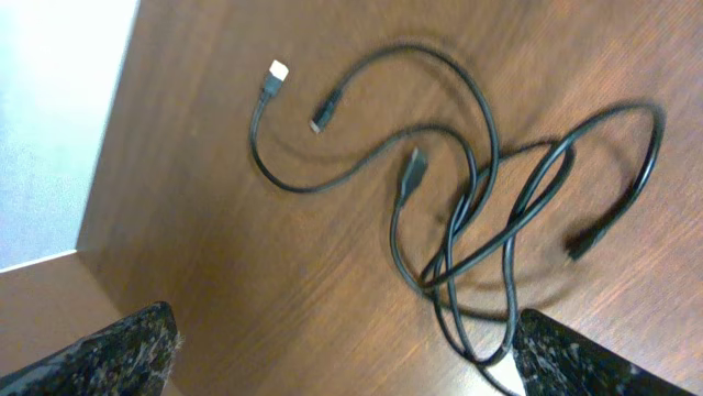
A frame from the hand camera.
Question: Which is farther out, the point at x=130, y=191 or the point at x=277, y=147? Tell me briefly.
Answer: Farther: the point at x=130, y=191

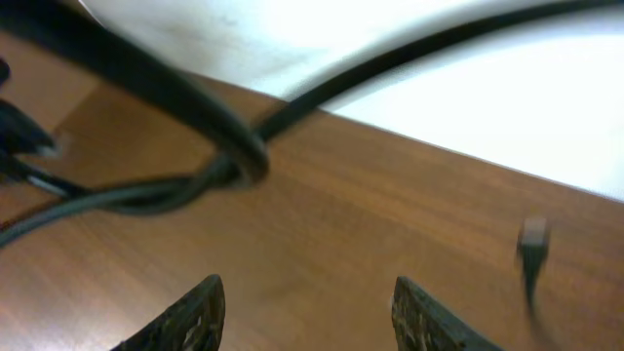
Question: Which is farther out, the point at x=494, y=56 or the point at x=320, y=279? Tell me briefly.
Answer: Farther: the point at x=320, y=279

